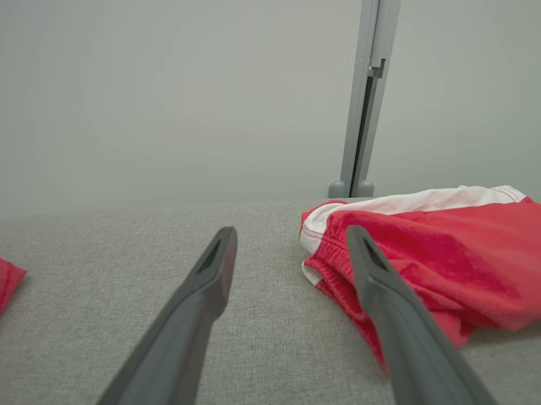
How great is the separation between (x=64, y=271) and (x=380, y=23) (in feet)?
1.984

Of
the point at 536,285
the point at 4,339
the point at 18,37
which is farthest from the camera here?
the point at 18,37

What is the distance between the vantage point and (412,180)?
666 mm

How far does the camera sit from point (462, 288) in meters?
0.136

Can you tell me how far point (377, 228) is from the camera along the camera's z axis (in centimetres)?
18.9

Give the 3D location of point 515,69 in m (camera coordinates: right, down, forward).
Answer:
(0.519, -0.286, 0.534)

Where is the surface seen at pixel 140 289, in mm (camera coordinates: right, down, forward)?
(-95, 65, 209)

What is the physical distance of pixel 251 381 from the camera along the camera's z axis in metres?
0.144

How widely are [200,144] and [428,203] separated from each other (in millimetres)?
485

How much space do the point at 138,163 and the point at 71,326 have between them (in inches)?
19.59

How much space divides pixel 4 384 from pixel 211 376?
11.4 centimetres

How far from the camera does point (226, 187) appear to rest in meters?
0.662

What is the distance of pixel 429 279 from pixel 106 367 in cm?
18.7

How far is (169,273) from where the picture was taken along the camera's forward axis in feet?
0.733

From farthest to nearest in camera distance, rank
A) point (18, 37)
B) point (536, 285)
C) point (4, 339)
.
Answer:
point (18, 37) > point (4, 339) > point (536, 285)

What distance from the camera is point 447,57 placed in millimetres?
526

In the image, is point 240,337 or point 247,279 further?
point 247,279

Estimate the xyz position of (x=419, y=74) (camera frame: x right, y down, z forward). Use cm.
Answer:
(30.3, -26.2, 54.3)

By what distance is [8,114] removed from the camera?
1.852 feet

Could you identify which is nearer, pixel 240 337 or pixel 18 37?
pixel 240 337

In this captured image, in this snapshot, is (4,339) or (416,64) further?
(416,64)

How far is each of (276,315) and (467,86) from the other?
0.644m

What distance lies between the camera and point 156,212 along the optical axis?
32.8 cm
